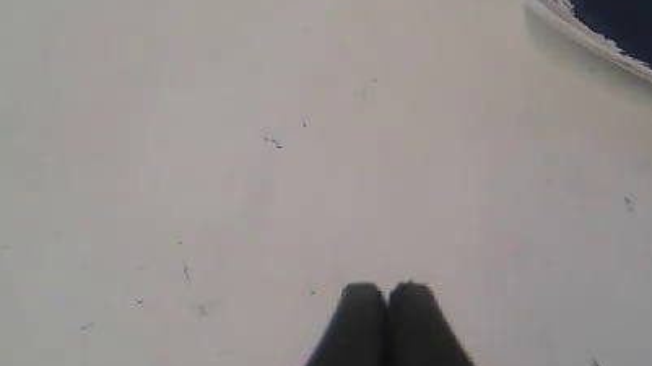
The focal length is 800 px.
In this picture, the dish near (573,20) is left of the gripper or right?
Right.
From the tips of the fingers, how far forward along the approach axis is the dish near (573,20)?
269 mm.
